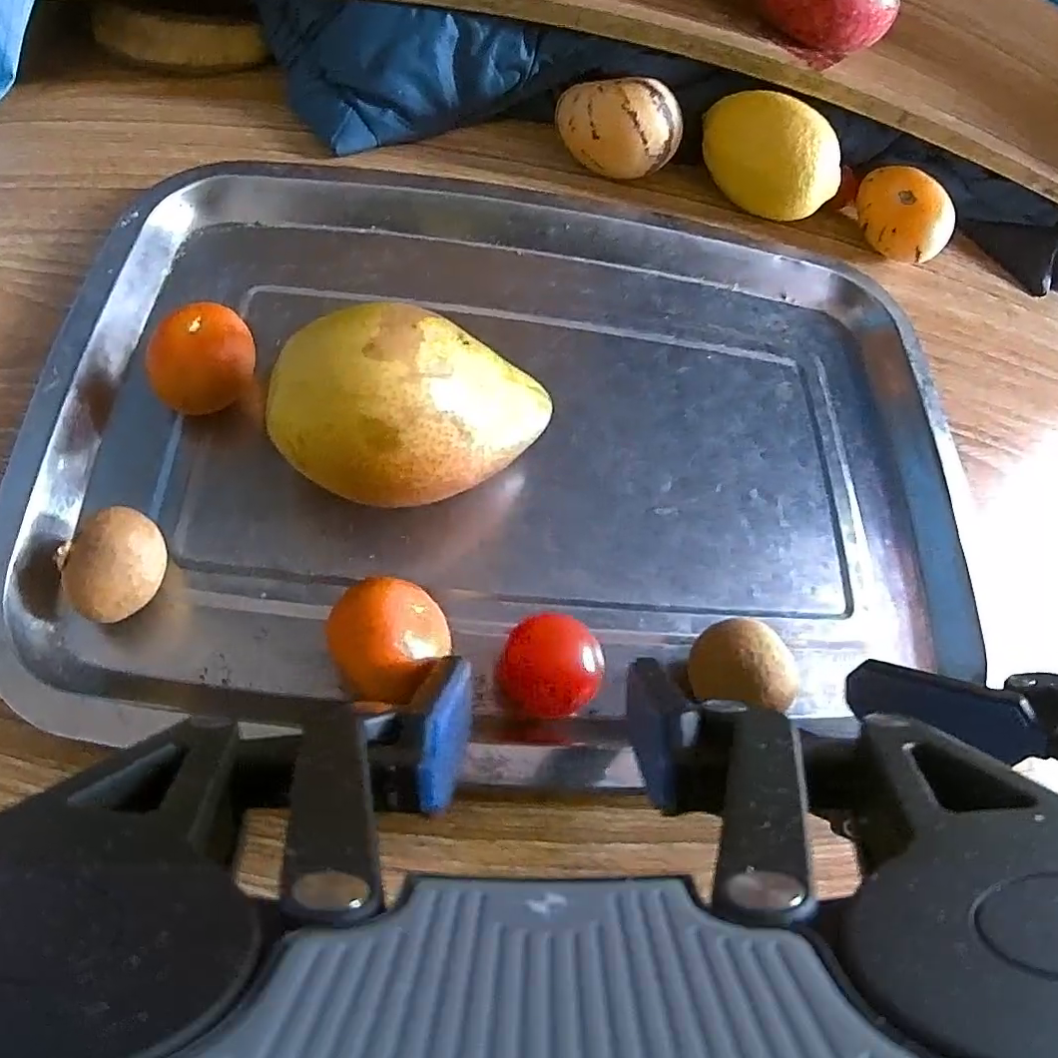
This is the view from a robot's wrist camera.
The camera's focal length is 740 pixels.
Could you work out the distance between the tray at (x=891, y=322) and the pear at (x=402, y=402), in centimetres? 20.6 centimetres.
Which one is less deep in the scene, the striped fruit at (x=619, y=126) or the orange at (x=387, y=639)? The orange.
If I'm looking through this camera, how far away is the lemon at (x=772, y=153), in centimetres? 26.9 centimetres.
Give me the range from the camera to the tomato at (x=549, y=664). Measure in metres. 0.168 metres.
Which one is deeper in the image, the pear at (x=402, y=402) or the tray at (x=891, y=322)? The tray.
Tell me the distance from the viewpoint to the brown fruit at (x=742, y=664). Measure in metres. 0.171 metres.
